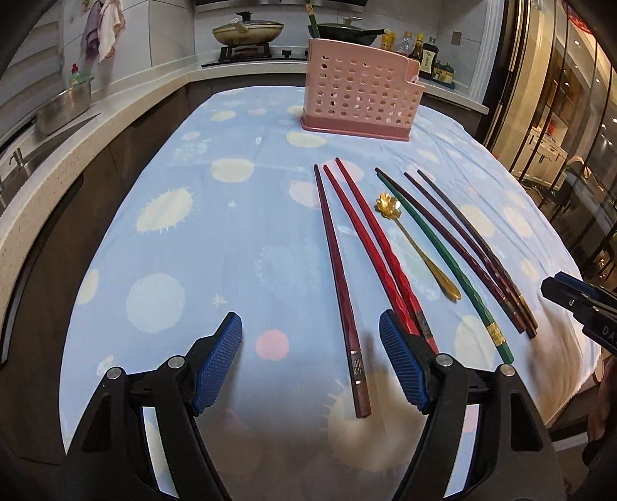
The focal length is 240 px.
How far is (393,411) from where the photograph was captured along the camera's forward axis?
0.106 meters

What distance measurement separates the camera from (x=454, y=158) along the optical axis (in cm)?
33.3

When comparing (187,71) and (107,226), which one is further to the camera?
(187,71)

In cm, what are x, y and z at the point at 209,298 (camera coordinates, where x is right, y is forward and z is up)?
(-6.5, 14.4, -3.1)

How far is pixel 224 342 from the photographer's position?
94 millimetres

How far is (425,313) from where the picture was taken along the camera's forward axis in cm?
14.9

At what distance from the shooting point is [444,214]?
22.3cm

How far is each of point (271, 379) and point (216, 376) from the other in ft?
0.146

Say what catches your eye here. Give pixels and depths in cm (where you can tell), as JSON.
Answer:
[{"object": "pink perforated holder", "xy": [358, 92], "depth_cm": 27.8}, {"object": "gold flower spoon", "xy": [417, 242], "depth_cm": 19.4}, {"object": "sink", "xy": [40, 156]}]

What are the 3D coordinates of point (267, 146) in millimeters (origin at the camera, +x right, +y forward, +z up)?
(-53, 277, 132)

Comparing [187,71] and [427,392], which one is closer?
[427,392]

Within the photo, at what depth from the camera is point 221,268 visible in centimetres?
15.9

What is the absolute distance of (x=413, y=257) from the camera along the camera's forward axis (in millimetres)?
182

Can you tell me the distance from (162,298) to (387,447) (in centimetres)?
16.9

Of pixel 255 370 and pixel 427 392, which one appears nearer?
pixel 427 392

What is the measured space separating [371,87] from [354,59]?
0.049 metres

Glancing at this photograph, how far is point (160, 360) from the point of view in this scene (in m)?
0.112

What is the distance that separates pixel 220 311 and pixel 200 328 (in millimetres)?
17
